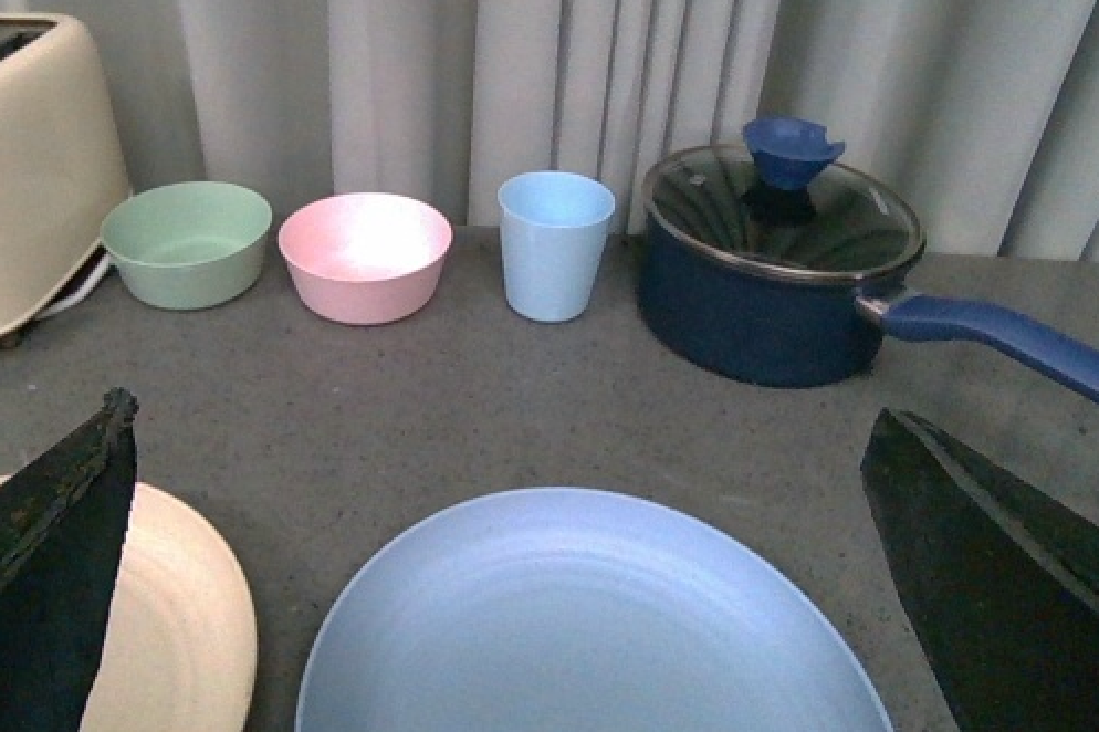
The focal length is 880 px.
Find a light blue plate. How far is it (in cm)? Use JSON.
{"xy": [540, 622], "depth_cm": 38.7}
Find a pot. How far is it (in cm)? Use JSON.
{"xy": [781, 253], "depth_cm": 50.0}
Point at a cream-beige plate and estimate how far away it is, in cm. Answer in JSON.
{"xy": [171, 691], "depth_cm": 35.2}
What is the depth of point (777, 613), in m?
0.38
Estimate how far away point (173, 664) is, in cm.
36.2
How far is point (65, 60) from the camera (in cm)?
59.0
